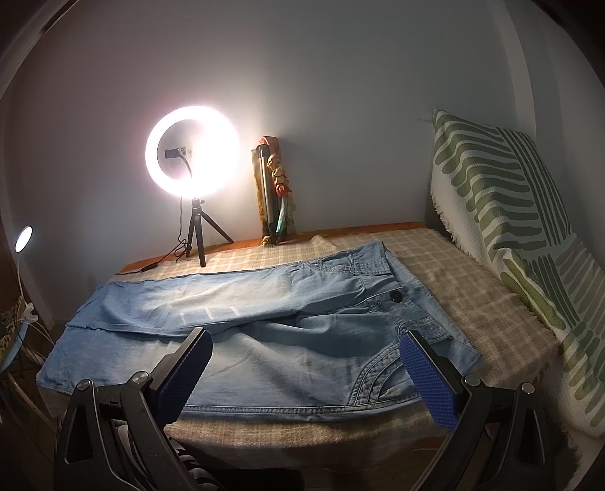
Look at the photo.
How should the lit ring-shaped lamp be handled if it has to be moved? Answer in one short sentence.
Hold it by its tripod stand and move it gently, taking care not to tug the cable.
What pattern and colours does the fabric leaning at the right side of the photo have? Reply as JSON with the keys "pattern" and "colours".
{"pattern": "stripes", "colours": ["green", "white"]}
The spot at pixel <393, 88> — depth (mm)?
551 mm
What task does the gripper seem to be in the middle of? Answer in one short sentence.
It seems to be folding or straightening a pair of jeans.
